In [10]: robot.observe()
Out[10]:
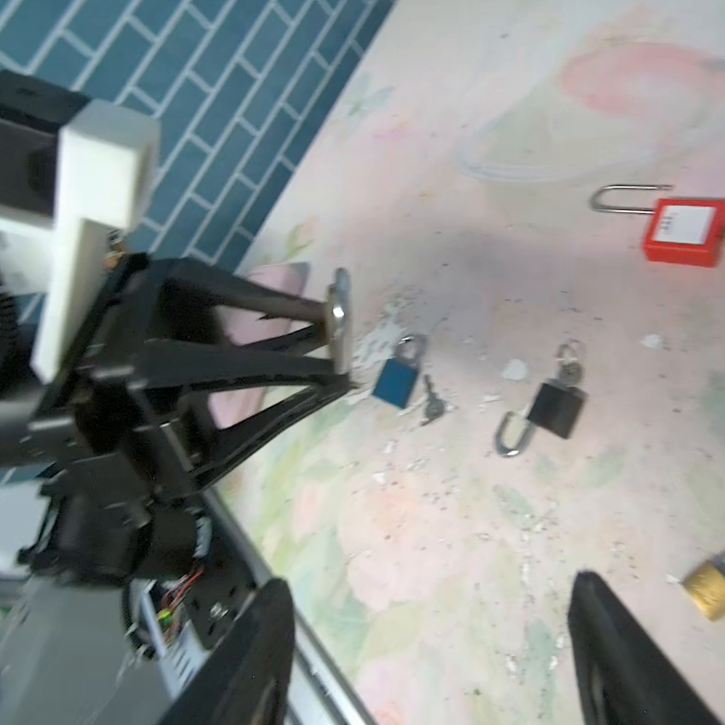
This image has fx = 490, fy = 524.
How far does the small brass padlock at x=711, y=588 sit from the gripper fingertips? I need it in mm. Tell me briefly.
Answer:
Approximately 236 millimeters.
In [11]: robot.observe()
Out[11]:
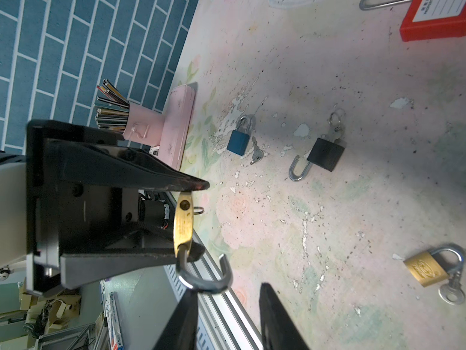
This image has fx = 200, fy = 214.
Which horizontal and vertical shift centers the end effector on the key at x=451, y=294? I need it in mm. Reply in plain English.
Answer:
178 millimeters to the right and 58 millimeters down, then it's aligned.
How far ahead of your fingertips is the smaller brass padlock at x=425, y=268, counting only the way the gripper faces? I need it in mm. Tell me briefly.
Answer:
The smaller brass padlock at x=425, y=268 is 52 millimeters ahead.
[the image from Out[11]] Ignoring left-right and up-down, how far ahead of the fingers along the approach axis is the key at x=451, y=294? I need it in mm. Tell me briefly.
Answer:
The key at x=451, y=294: 39 millimeters.
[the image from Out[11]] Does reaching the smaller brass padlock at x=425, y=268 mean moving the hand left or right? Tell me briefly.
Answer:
right
